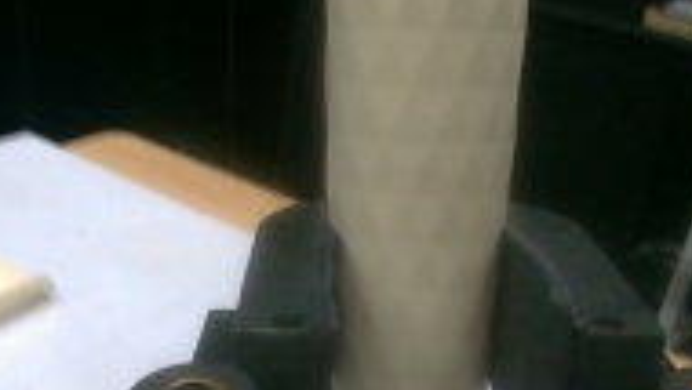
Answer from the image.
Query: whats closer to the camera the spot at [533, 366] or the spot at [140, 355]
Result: spot at [533, 366]
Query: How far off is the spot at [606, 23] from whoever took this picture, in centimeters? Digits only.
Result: 112.3
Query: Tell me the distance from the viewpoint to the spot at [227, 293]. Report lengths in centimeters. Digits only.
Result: 49.5
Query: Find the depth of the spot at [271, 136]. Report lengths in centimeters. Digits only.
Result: 176.8
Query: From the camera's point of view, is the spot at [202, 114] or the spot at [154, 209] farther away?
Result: spot at [202, 114]
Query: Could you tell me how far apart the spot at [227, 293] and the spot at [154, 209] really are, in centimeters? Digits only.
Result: 12.4
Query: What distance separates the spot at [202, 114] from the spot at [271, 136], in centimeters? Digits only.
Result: 17.0
